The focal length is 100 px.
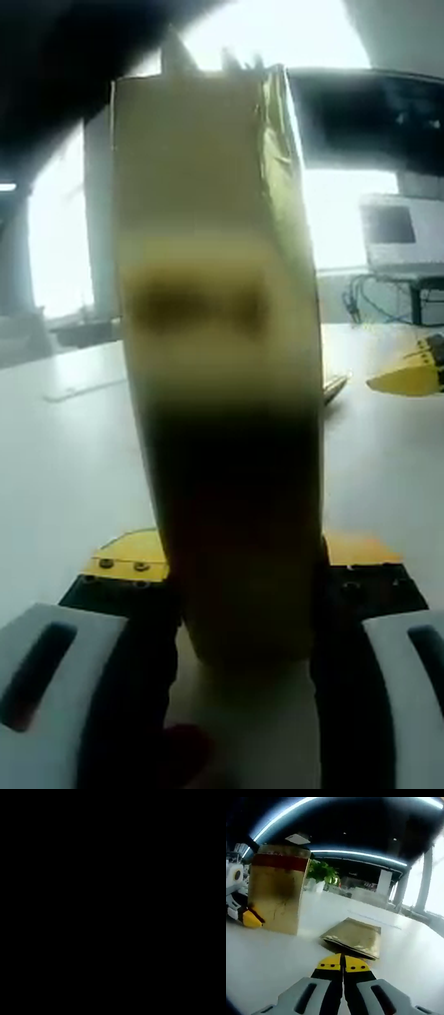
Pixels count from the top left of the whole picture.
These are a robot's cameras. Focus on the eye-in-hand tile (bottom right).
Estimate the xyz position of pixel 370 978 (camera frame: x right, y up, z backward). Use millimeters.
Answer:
(26, -57, -56)

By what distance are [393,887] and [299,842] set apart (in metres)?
5.500

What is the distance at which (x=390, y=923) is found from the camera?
0.436 m

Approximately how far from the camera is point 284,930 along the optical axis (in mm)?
175

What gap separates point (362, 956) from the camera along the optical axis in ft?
0.504

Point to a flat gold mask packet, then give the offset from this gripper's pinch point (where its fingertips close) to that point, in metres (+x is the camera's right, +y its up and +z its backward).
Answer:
(357, 937), offset (0.019, -0.008, -0.069)

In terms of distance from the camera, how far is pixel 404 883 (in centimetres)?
356.5

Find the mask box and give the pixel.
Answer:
(278,890)

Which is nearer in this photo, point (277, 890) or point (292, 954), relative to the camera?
point (292, 954)

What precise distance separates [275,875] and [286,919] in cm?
8.5

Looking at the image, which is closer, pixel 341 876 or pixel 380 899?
pixel 380 899

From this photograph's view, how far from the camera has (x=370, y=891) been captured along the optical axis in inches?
45.29

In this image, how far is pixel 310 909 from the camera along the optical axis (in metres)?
0.383

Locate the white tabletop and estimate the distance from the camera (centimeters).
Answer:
[415,951], 18.3 centimeters

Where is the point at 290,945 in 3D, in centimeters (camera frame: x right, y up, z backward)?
(-8.1, -6.9, -14.9)

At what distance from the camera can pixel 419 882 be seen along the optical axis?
2097 millimetres

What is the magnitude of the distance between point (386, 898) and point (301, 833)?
386.8cm

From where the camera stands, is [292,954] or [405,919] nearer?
[292,954]

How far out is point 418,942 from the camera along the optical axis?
24.3cm

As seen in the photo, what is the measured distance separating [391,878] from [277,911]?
6.027m
